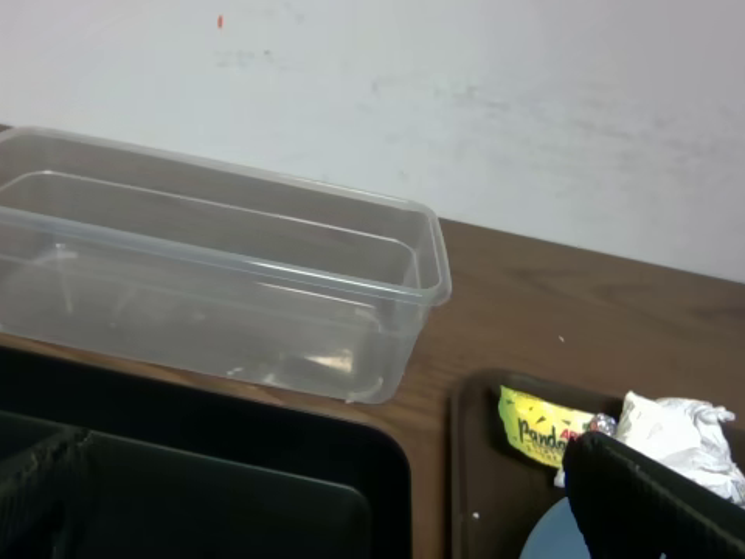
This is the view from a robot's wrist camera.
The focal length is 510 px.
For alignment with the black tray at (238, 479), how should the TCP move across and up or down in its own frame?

In the end effector's frame, pointing the fingers straight at the black tray at (238, 479) calls for a shift of 2.0 inches to the left and 5.5 inches down.

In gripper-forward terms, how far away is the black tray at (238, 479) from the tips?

For the fingertips to be even with the black tray at (238, 479), the arm must advance 4.8 inches.

